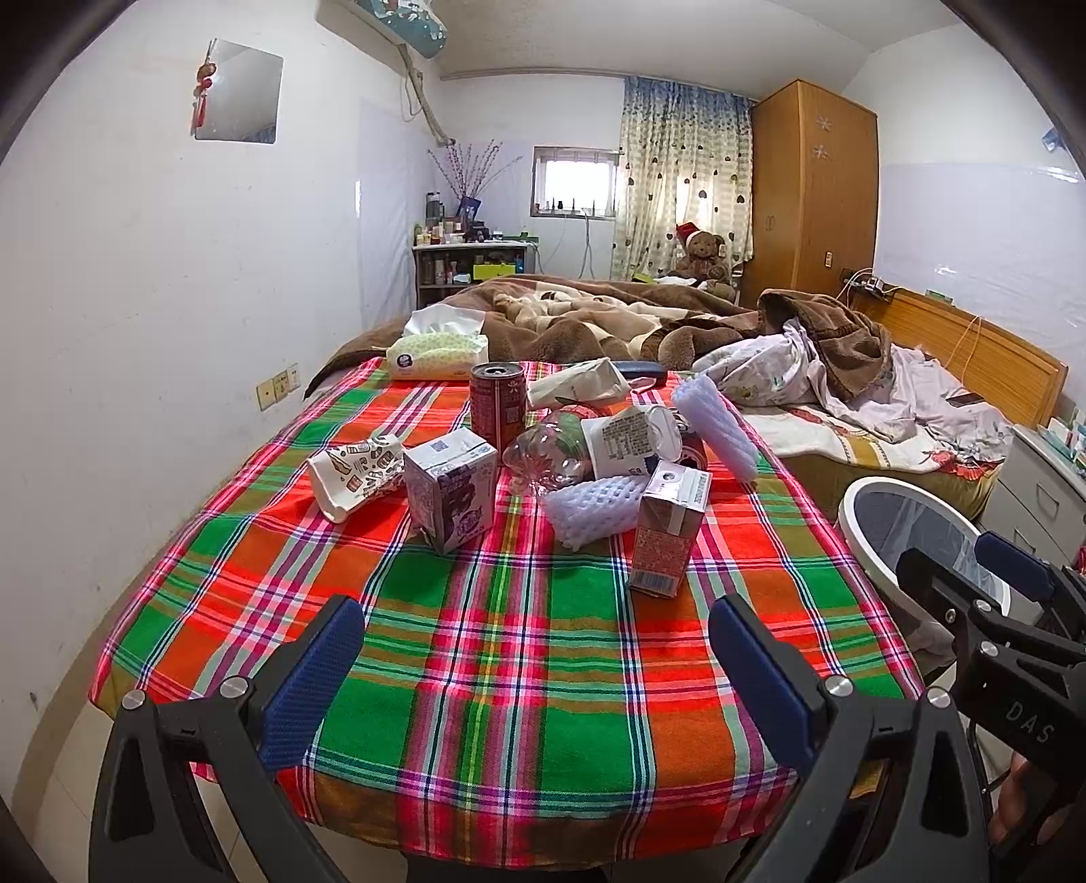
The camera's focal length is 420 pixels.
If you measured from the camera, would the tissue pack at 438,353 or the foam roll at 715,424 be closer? The foam roll
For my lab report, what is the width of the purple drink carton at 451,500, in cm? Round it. 7 cm
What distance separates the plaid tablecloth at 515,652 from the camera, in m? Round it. 0.21 m
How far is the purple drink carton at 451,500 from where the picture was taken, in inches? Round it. 10 in
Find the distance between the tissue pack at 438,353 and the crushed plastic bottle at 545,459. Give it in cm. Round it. 32 cm
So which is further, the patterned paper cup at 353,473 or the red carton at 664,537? The patterned paper cup
